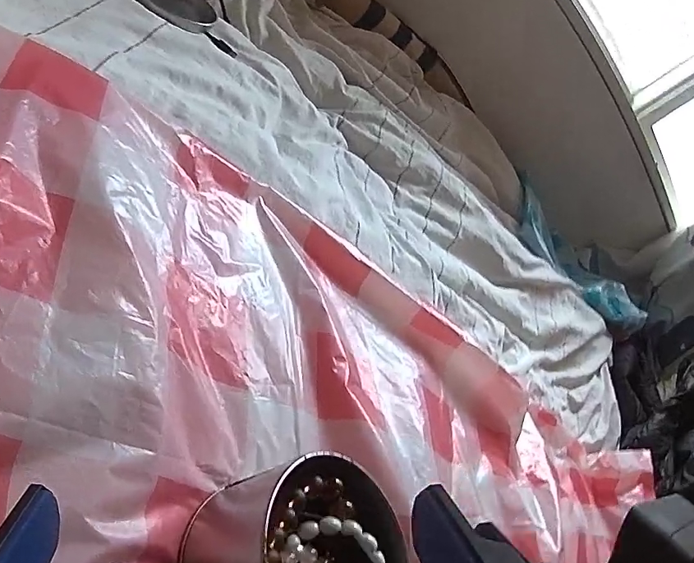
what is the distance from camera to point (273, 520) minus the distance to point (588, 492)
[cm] -51.8 cm
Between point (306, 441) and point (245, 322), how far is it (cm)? 7.2 cm
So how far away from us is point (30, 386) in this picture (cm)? 14.4 cm
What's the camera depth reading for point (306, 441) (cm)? 26.1 cm
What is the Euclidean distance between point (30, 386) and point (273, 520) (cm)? 10.0 cm
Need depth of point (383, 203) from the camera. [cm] 58.8 cm
